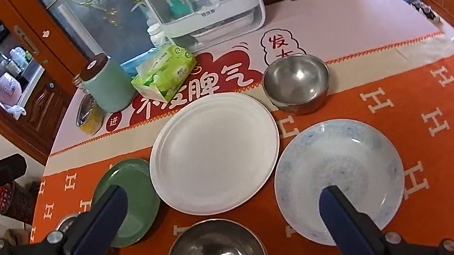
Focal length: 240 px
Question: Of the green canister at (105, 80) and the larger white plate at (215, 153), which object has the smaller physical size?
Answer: green canister

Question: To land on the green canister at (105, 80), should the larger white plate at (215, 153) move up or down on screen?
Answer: up

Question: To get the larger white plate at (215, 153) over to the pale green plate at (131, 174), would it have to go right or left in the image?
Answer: left

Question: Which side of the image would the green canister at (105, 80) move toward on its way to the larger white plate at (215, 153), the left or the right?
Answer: right

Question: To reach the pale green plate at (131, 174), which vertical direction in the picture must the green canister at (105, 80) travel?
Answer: down

